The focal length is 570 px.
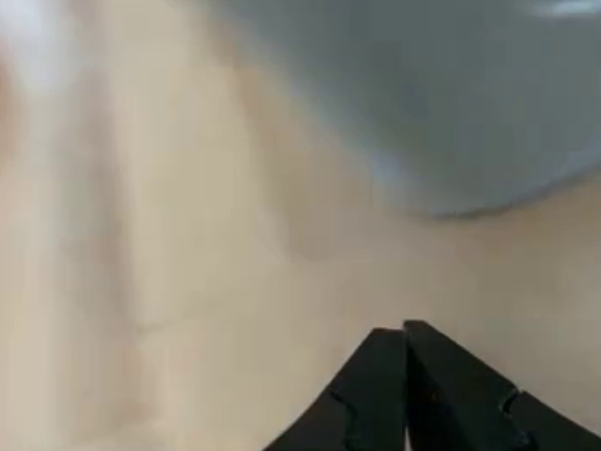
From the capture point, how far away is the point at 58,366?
16.2 centimetres

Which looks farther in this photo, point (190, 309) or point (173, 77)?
point (173, 77)

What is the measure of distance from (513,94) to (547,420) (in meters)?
0.048

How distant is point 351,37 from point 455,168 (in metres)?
0.038

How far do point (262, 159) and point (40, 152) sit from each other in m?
0.090

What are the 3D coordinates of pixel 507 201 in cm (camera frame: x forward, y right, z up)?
(11.3, 4.3, 0.5)

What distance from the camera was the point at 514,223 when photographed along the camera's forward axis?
0.113 m

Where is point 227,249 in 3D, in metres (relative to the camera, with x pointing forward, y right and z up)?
(0.149, -0.019, -0.006)

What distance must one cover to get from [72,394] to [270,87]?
0.331 ft

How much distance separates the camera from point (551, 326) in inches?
4.01

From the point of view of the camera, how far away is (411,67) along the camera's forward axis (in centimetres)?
7.7

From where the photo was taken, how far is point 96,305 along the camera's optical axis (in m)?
0.164

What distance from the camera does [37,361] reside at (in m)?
0.165

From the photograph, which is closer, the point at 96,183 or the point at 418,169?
the point at 418,169

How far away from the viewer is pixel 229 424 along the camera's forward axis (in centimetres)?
13.2

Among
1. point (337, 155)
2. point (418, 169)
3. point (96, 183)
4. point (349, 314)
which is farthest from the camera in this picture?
point (96, 183)

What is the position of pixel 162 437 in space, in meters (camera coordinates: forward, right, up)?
(0.139, -0.033, -0.052)

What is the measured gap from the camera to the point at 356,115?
0.086 meters

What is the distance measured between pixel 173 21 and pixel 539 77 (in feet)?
0.476

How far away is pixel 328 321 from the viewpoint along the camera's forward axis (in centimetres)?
12.6

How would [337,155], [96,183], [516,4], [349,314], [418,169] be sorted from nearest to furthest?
[516,4] < [418,169] < [349,314] < [337,155] < [96,183]

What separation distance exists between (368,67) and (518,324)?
0.060 metres

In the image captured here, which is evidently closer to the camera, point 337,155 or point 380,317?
point 380,317
